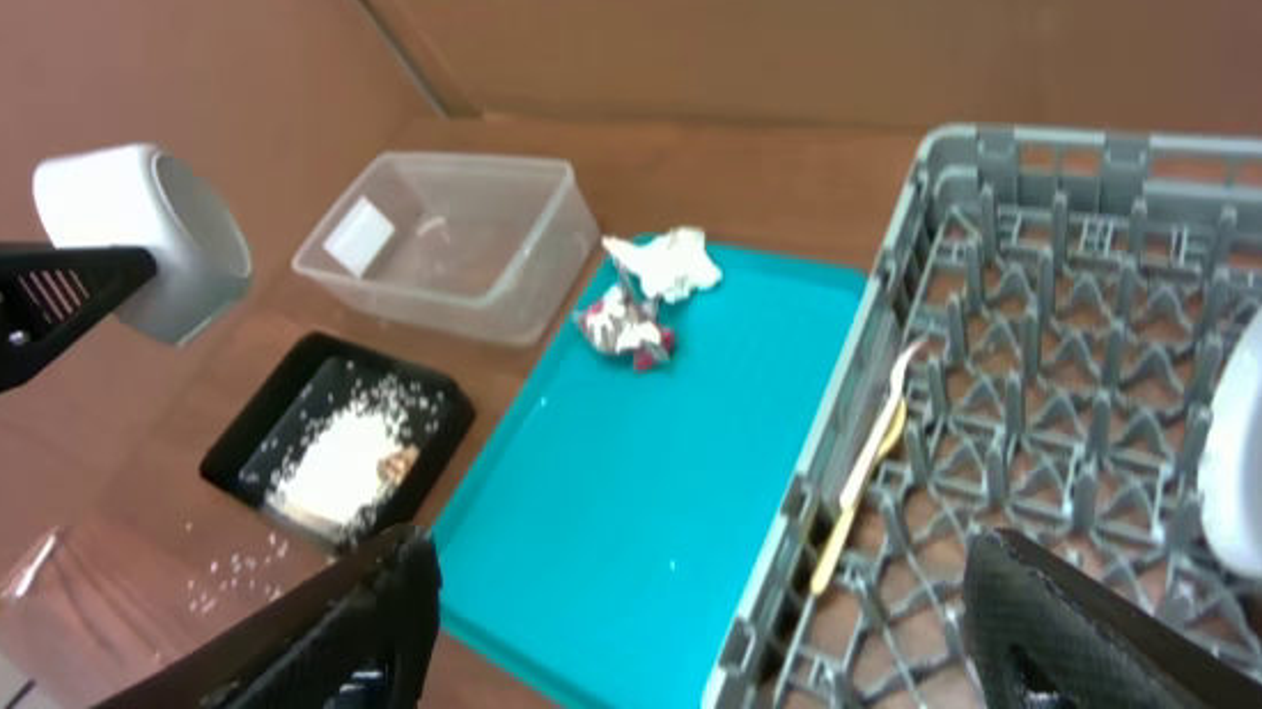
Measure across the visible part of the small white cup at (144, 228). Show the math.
Real size ~ 11.3 cm
Edge pixels: (77, 154), (220, 313)
Apparent size = sqrt((220 - 77)**2 + (313 - 154)**2) = 214 px
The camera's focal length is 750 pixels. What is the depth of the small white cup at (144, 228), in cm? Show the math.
Distance = focal length * real size / apparent size = 750 * 11.3 / 214 = 39.6 cm
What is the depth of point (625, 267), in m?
0.744
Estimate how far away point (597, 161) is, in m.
0.930
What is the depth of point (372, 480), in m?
0.728
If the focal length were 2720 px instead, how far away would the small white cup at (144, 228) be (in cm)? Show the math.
Distance = focal length * real size / apparent size = 2720 * 11.3 / 214 = 143.6 cm
